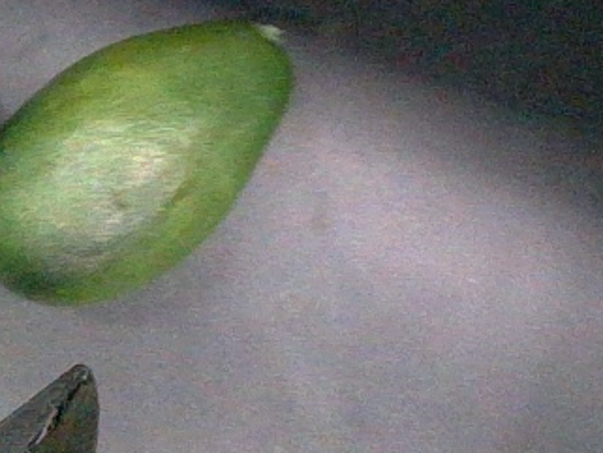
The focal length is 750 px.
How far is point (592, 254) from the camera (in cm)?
23.3
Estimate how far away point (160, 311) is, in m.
0.211
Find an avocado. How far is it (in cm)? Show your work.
Location: (126, 166)
Edges: (3, 283), (259, 26)
Apparent size = sqrt((259 - 3)**2 + (283 - 26)**2) = 363 px
True size ~ 8.6 cm
Distance from the camera = focal length * true size / apparent size = 750 * 8.6 / 363 = 17.8 cm
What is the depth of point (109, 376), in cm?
21.0
